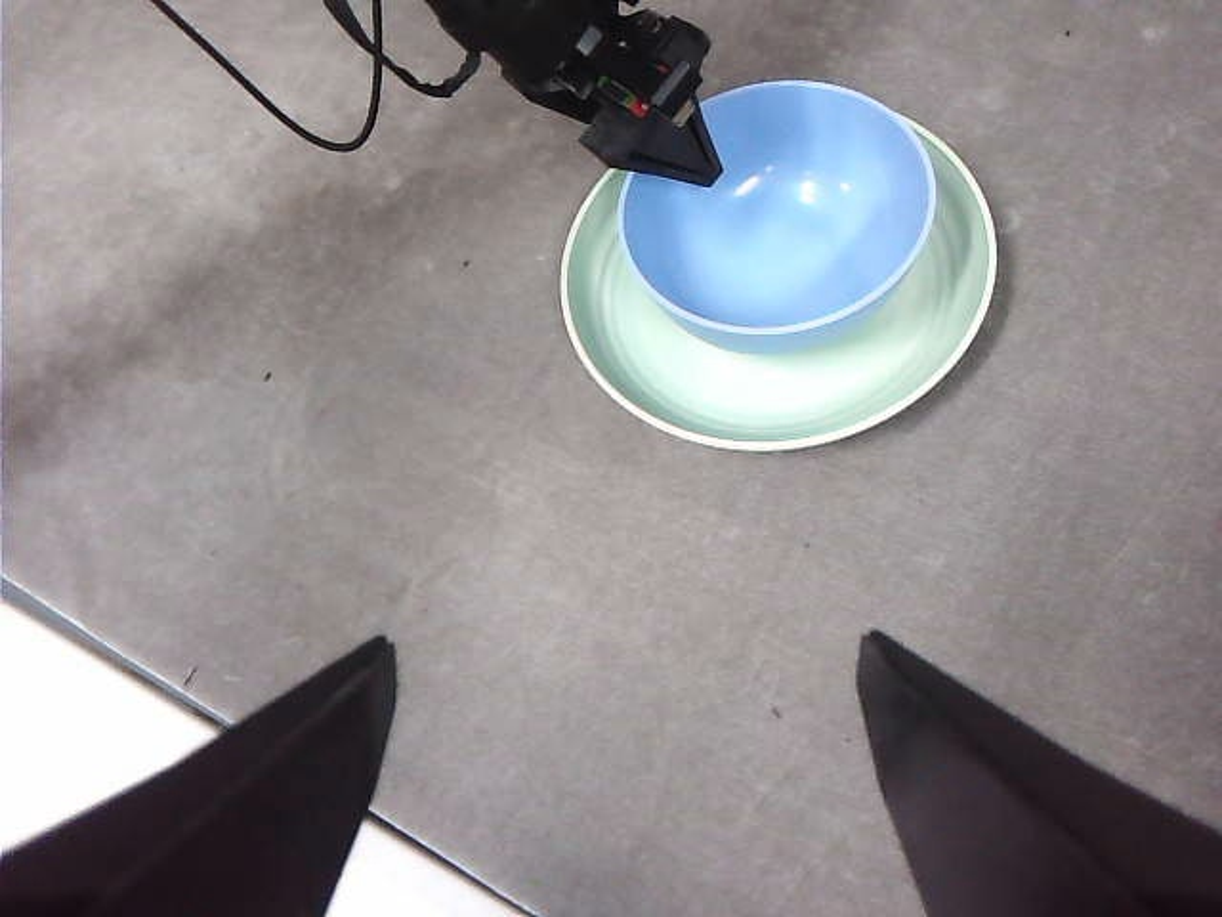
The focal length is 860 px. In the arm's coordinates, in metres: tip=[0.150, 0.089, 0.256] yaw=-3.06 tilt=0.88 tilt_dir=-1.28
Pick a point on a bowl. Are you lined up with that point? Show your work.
Bowl: at (766, 262)
Going straight down, the gripper lands at: (774, 817)
Error right in the image ≈ 0.016 m
Error up in the image ≈ 0.253 m
Image right, in the arm's axes = (cos(yaw), sin(yaw)) = (cos(-3.06), sin(-3.06)) = (-0.997, -0.082)
Image up, in the arm's axes = (-sin(yaw), cos(yaw)) = (0.082, -0.997)
Move = error right × image right + error up × image up = 0.016 × (-0.997, -0.082) + 0.253 × (0.082, -0.997) = (0.005, -0.254) m
New position = tip + move = (0.150, 0.089) + (0.005, -0.254) = (0.155, -0.165) m
Distance to move = √(0.005² + (-0.254)²) = 0.254 m
Lined up (within 0.02 m)? 0.254 ≥ 0.02, so no
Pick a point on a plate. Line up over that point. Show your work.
Plate: at (711, 396)
Going straight down, the gripper lands at: (774, 817)
Error right in the image ≈ -0.014 m
Error up in the image ≈ 0.181 m
Image right, in the arm's axes = (cos(yaw), sin(yaw)) = (cos(-3.06), sin(-3.06)) = (-0.997, -0.082)
Image up, in the arm's axes = (-sin(yaw), cos(yaw)) = (0.082, -0.997)
Move = error right × image right + error up × image up = -0.014 × (-0.997, -0.082) + 0.181 × (0.082, -0.997) = (0.029, -0.179) m
New position = tip + move = (0.150, 0.089) + (0.029, -0.179) = (0.179, -0.090) m
Distance to move = √(0.029² + (-0.179)²) = 0.181 m
Already lined up (within 0.02 m)? 0.181 ≥ 0.02, so no
